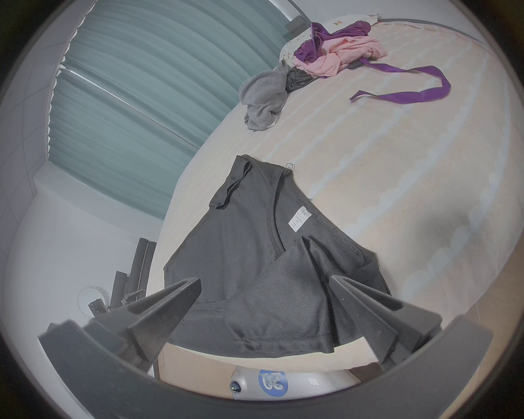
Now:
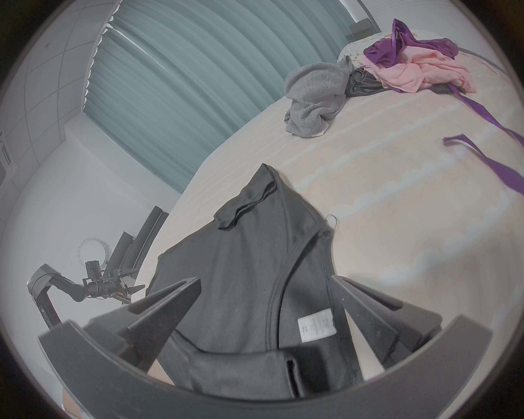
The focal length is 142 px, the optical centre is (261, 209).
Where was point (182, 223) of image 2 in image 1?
[178, 231]
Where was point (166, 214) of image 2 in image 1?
[153, 241]
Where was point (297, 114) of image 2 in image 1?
[253, 114]
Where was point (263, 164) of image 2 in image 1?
[237, 156]
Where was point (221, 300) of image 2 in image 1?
[234, 250]
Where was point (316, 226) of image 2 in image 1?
[281, 170]
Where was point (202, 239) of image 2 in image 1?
[204, 227]
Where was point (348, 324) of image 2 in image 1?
[317, 208]
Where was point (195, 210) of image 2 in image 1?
[188, 215]
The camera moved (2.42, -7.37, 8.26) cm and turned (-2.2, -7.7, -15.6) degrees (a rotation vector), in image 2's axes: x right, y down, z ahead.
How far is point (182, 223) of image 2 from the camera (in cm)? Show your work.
Same point in image 1: (178, 231)
Lens distortion: too large to triangulate
Estimated depth ≈ 53.5 cm
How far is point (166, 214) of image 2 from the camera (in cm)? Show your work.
Same point in image 1: (153, 241)
Lens distortion: too large to triangulate
Estimated depth ≈ 212.1 cm
